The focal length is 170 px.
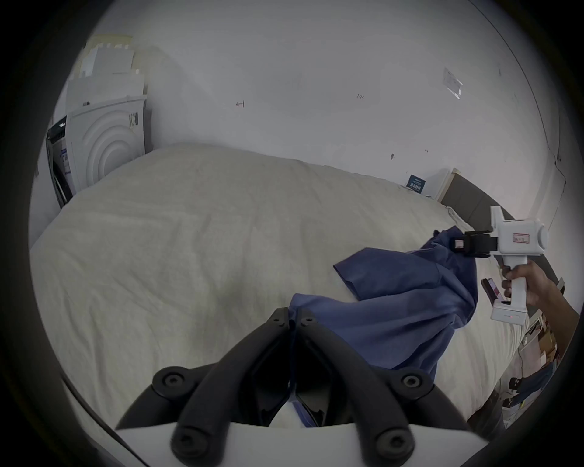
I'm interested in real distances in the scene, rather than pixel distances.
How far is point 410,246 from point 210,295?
0.521 m

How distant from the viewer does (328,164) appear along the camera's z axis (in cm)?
99.1

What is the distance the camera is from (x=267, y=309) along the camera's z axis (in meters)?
0.229

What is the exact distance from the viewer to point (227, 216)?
361 mm

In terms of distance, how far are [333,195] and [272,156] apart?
1.850ft

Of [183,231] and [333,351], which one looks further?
[183,231]

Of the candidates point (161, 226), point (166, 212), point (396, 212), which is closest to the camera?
point (161, 226)

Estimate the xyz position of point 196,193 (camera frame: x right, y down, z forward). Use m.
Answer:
(-0.255, -0.108, 0.404)

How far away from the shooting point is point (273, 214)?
0.403 m

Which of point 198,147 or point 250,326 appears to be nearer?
point 250,326

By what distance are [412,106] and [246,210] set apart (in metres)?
1.197

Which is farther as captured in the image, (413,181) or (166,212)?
(413,181)

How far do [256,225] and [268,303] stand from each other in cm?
17.5

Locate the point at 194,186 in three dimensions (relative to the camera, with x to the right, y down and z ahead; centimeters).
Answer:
(-27.9, -13.6, 43.2)

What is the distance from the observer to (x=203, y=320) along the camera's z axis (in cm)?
19.2

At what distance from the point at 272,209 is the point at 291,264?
0.571ft

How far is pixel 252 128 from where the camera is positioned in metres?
0.841

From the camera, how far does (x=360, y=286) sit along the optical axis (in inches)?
10.63

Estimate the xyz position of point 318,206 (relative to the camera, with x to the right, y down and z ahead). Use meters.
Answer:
(0.076, -0.079, 0.486)

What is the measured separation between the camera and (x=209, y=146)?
81.3 cm

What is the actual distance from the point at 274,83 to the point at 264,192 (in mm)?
712

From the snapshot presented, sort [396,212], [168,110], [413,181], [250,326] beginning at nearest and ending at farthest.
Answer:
[250,326] → [396,212] → [168,110] → [413,181]

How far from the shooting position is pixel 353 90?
704 millimetres
